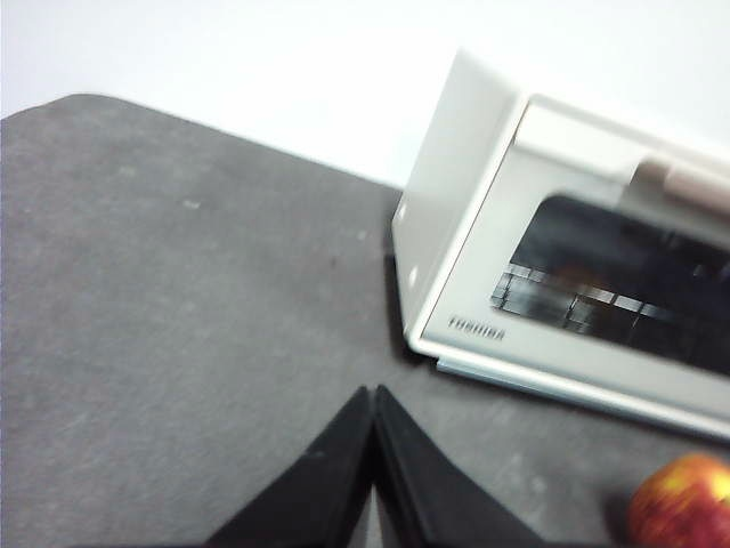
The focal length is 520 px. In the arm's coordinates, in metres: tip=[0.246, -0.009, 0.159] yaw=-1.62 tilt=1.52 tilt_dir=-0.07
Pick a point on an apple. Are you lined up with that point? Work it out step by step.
Apple: pixel (680, 507)
Where the gripper would land if it went straight down: below the picture
Error right in the picture ~ 0.199 m
Error up in the picture ~ 0.102 m
Picture right, in the arm's axes = (cos(yaw), sin(yaw)) = (cos(-1.62), sin(-1.62)) = (-0.049, -0.999)
Picture up, in the arm's axes = (-sin(yaw), cos(yaw)) = (0.999, -0.049)
Move = error right * picture right + error up * picture up = 0.199 * (-0.049, -0.999) + 0.102 * (0.999, -0.049) = (0.092, -0.204) m
Target = tip + move = (0.246, -0.009) + (0.092, -0.204) = (0.338, -0.213) m
Distance to move = sqrt(0.092**2 + (-0.204)**2) = 0.224 m
Lined up (within 0.02 m)? 0.224 >= 0.02, so no
